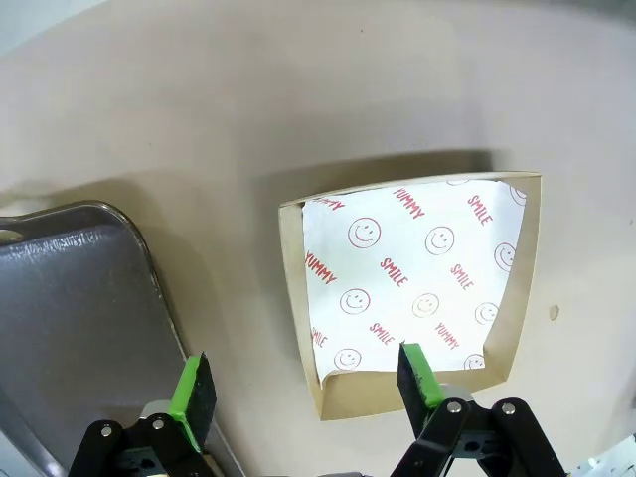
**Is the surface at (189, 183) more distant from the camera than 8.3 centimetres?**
Yes

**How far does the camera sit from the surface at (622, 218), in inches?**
7.8 inches from the camera.

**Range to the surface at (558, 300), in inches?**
About 8.7 inches.

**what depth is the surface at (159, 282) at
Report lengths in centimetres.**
About 19.7 centimetres from the camera.

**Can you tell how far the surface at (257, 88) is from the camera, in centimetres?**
Its depth is about 15.9 centimetres.

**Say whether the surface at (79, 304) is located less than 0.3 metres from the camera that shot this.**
Yes

